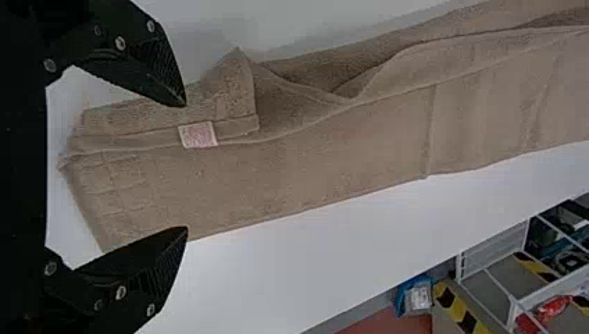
Query: Assuming x increases rightward, does the small pink-and-white tag @ x=197, y=134 have a larger x-coordinate than the image's centre pixel? Answer in JSON.
Result: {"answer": "no"}
Query: For a grab at the centre of this view, which way would the grab be too far relative to the small pink-and-white tag @ x=197, y=134, left or right? Answer in JSON.
Result: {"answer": "right"}
